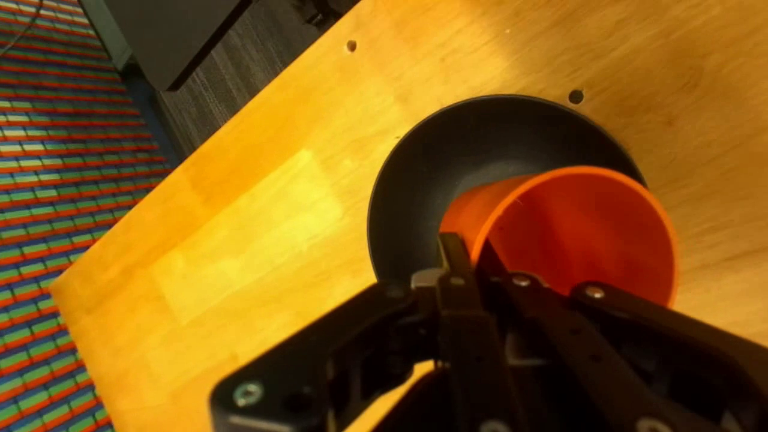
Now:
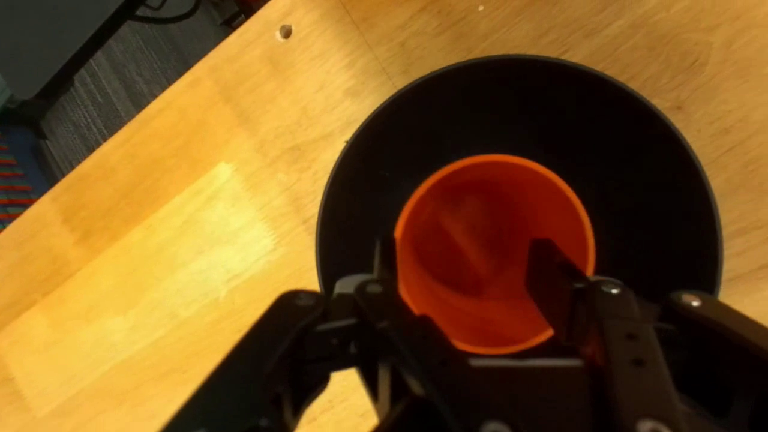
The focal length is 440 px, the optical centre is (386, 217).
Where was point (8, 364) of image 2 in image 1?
[159, 286]
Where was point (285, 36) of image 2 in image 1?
[351, 49]
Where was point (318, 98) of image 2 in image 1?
[375, 101]
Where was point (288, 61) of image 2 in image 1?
[353, 70]
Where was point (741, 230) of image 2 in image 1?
[711, 229]
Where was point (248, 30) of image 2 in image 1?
[323, 45]
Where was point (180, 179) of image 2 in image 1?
[273, 160]
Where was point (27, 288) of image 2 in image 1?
[170, 234]
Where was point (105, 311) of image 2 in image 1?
[223, 254]
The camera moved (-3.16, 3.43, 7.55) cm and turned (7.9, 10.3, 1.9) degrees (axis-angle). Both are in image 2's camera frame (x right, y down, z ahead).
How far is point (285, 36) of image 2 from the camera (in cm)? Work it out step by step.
In image 1: (351, 49)
Lens distortion: small
Corrected for the turn = (351, 49) rotated by (-7.9, -10.3, -1.9) degrees = (268, 114)
Disparity in y = 114 - 36 = 78 px
Pixels from centre = 114 - 217 = -103 px
Depth = (focal length * move down - pixels from centre * move ahead) / disparity = (440 * 3.43 - (-103) * 7.55) / 78 = (1509.2 - (-777.65)) / 78 = 2286.85 / 78 = 29.3 cm
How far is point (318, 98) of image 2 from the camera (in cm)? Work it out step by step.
In image 1: (375, 101)
Lens distortion: small
Corrected for the turn = (375, 101) rotated by (-7.9, -10.3, -1.9) degrees = (293, 164)
Disparity in y = 164 - 98 = 66 px
Pixels from centre = 164 - 217 = -53 px
Depth = (focal length * move down - pixels from centre * move ahead) / disparity = (440 * 3.43 - (-53) * 7.55) / 66 = (1509.2 - (-400.15)) / 66 = 1909.35 / 66 = 28.9 cm
